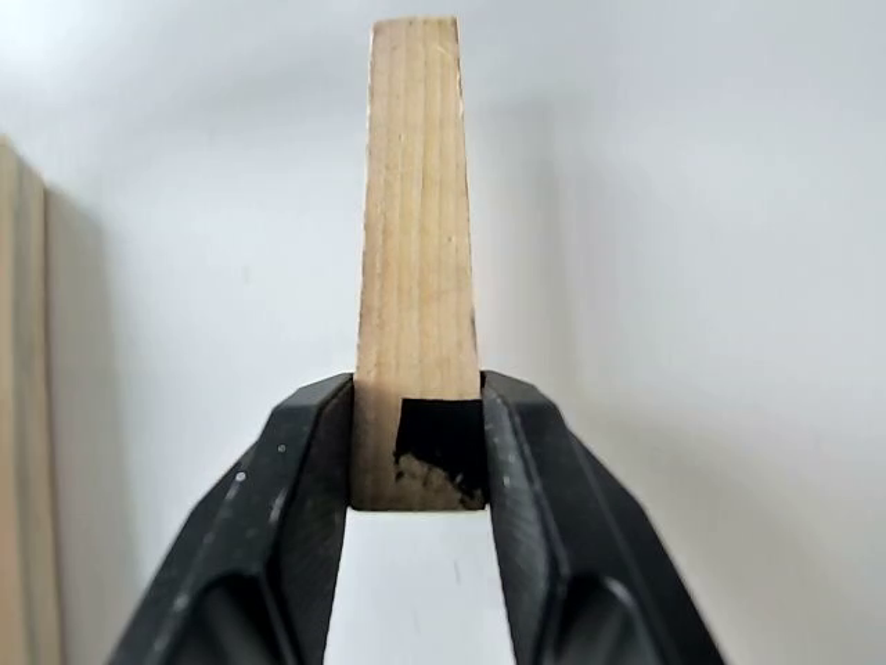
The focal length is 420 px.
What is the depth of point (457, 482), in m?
0.084
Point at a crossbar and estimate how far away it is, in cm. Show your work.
Pixel: (414, 208)
Endpoints: (363, 265), (470, 262)
Apparent span = √((470 - 363)² + (265 - 262)²) = 107 px
Physical span ≈ 2.6 cm
Depth = focal length × physical span / apparent span = 420 × 2.6 / 107 = 10.2 cm
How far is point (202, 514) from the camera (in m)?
0.061
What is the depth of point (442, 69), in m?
0.122
